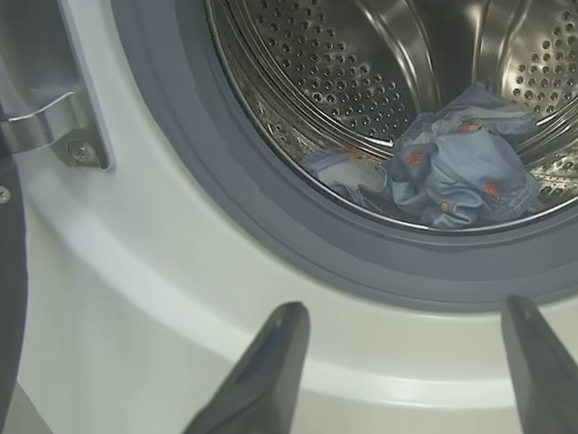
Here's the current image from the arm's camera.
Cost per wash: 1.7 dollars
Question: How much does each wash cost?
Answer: 1.7 dollars

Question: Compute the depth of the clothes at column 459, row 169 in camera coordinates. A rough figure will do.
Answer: 12 inches

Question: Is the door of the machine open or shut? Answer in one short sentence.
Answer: The door is open.

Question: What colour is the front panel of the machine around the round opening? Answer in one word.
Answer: White

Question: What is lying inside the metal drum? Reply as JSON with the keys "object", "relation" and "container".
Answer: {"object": "blue fabric", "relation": "in", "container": "metal drum"}

